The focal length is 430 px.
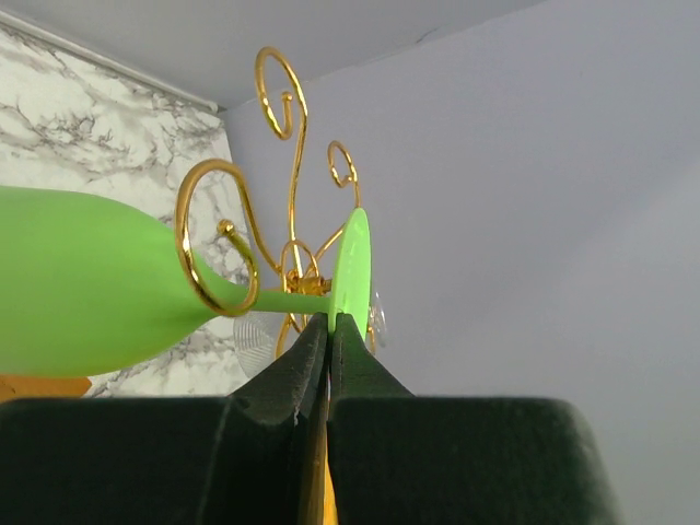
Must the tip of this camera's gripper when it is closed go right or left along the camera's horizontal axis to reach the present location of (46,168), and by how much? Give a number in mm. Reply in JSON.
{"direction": "left", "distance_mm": 324}

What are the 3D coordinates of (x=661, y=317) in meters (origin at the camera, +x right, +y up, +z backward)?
(0.488, -0.079, -0.673)

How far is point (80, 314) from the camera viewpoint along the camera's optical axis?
133 mm

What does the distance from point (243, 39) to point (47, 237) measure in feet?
1.926

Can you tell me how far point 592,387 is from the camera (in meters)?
0.717

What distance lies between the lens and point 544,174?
70.5 cm

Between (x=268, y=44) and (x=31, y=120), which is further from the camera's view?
(x=268, y=44)

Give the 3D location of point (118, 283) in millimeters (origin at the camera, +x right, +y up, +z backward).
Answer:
(-76, -5, -137)

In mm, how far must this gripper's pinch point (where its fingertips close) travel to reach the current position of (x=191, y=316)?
50

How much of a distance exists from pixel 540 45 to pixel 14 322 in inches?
30.88

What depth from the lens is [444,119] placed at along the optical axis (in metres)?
0.744

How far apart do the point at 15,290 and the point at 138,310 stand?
0.111 ft

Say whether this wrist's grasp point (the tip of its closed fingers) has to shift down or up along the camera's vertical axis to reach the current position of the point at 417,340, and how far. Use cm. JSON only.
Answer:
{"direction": "down", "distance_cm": 11.7}

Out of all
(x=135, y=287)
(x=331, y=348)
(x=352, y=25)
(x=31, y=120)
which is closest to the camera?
(x=331, y=348)

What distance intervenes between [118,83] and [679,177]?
829 millimetres

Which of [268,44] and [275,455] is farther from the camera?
[268,44]

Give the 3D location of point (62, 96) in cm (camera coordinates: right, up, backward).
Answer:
(-33.9, 19.9, -49.4)

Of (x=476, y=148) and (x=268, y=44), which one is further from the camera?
(x=476, y=148)

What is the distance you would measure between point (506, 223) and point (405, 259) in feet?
0.617

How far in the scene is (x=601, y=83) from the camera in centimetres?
66.5

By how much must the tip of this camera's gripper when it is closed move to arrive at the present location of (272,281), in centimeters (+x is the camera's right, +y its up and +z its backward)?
(-15.6, -0.9, -71.3)

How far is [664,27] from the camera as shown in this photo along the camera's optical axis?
0.633 metres

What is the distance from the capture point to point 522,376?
2.463 ft

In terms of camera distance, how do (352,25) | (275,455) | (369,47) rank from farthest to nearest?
(369,47)
(352,25)
(275,455)

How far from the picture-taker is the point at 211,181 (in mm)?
752

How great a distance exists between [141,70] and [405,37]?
1.380ft

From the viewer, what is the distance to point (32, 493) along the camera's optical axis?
0.030 m
